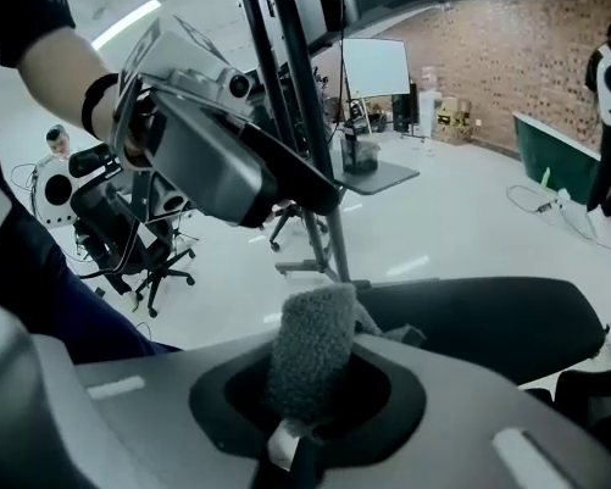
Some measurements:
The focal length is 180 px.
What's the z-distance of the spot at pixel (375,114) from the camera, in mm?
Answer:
approximately 3684 mm
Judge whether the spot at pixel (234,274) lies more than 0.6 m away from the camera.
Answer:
yes
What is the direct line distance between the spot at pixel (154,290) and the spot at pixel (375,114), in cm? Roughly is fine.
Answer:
approximately 516 cm
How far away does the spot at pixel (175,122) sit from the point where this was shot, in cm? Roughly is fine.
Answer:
approximately 8 cm
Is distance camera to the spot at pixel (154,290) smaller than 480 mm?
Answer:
no
